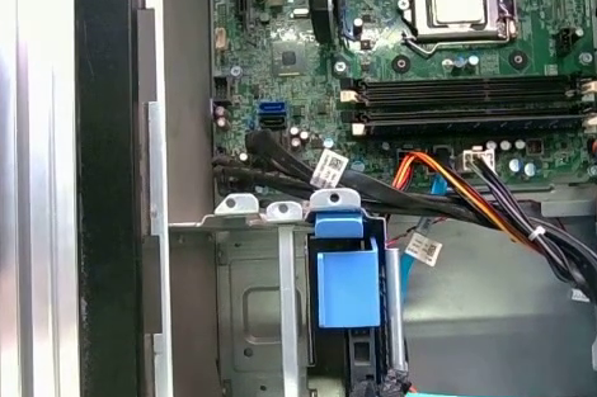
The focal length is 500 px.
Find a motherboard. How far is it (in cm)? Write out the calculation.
Position in the image: (384, 26)
Opposite edges: (212, 43), (595, 43)
Span in the image = 595 - 212 = 383 px
Actual span ~ 24.5 cm
Distance from the camera = focal length * actual span / span in the image = 500 * 24.5 / 383 = 32.0 cm
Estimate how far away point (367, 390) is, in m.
0.17
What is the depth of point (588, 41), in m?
0.32
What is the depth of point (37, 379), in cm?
32.8
